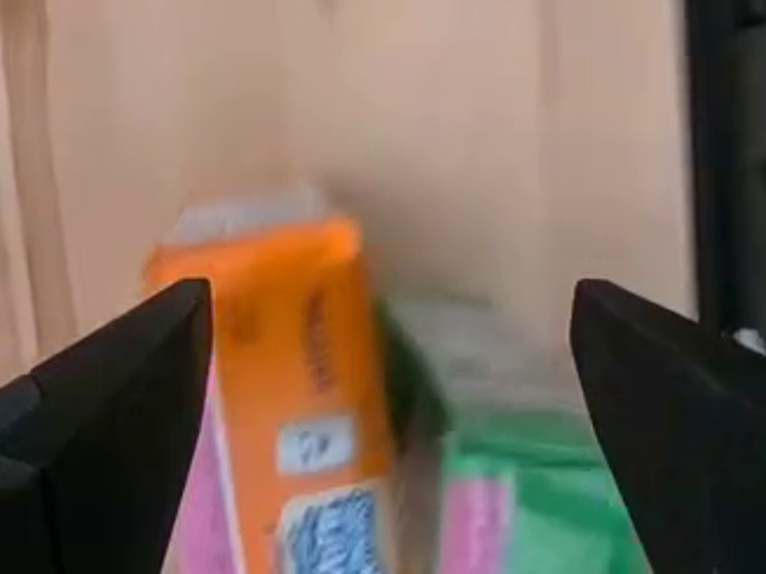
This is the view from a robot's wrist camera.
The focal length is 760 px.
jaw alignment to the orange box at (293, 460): Left 1.8 cm, down 4.6 cm.
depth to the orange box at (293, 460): 14.9 cm.
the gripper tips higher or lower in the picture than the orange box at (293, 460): Higher.
